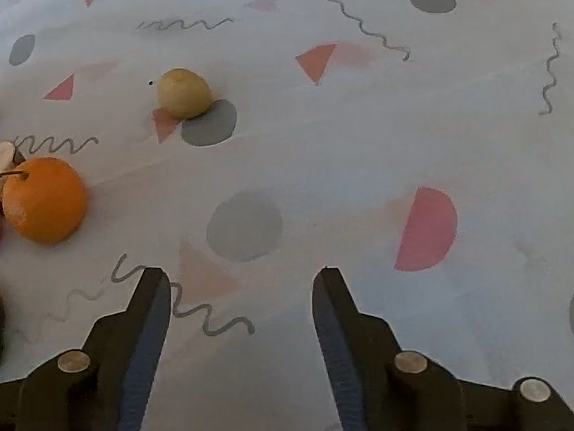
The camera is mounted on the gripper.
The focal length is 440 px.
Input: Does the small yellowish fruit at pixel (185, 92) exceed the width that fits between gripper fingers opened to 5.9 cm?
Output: Nope
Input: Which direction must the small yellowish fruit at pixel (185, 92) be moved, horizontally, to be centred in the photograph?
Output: Right
